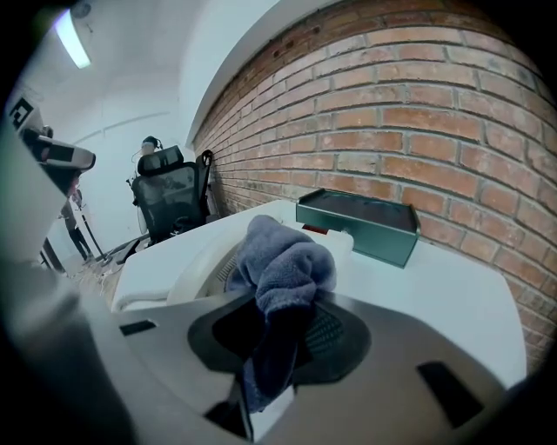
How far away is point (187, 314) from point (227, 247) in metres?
0.105

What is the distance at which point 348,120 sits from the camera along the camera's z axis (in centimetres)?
27.3

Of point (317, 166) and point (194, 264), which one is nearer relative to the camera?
point (194, 264)

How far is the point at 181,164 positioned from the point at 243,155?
0.524m

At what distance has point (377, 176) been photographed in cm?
27.6

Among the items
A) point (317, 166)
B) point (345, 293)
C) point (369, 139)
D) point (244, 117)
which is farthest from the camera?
point (244, 117)

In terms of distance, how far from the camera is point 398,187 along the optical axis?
0.807 ft

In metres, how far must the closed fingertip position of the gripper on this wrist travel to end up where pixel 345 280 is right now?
0.139

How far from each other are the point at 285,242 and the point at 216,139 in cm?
129.4

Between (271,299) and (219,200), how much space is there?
1594 millimetres

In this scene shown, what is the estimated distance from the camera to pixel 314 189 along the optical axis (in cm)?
44.0

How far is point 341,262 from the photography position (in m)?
0.136

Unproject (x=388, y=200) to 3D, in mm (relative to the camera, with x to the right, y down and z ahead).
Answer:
(269, -54, 273)

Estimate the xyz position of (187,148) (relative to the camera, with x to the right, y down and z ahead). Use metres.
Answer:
(-1.737, -1.371, 1.957)

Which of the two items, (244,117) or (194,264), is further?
(244,117)

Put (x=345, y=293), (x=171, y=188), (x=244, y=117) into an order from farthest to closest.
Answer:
(x=171, y=188) → (x=244, y=117) → (x=345, y=293)

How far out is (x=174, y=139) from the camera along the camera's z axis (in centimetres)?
183.4

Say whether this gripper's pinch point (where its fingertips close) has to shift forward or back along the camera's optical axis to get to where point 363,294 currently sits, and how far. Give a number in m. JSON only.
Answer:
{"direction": "forward", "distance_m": 0.050}

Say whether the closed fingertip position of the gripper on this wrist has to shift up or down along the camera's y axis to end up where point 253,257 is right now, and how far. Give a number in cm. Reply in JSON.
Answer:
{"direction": "up", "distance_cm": 2.4}

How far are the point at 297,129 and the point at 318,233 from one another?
0.403 metres

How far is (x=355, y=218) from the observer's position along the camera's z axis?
0.218 metres

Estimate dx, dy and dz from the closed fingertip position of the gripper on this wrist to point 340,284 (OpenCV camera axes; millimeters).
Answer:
(98, 43, 73)

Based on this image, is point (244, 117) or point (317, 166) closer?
point (317, 166)

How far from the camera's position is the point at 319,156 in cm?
37.9

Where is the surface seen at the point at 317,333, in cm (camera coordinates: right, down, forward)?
(2.4, 7.4, 7.0)

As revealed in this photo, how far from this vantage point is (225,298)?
0.077m

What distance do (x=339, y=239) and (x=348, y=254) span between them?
0.91 inches
